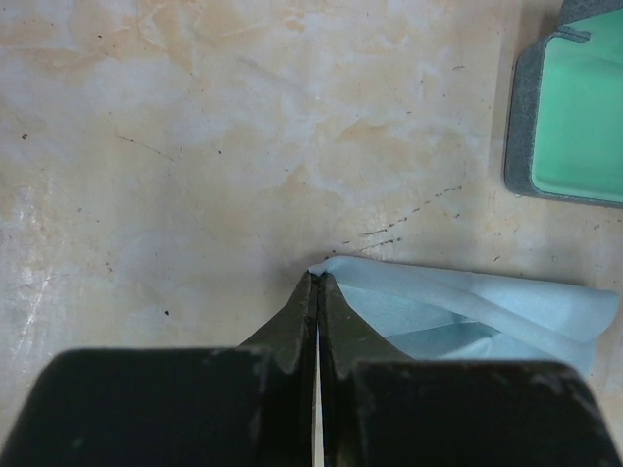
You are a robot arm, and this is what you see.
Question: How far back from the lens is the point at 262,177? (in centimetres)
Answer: The camera is 14.6 cm from the point at 262,177.

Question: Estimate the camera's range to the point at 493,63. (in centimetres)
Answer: Roughly 16.5 cm.

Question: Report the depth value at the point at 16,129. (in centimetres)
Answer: It's roughly 12.6 cm from the lens.

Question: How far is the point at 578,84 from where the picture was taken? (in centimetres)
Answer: That's 17.4 cm.

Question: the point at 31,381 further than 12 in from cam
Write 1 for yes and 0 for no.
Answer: 0

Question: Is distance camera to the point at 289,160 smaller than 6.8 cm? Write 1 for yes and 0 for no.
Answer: 0

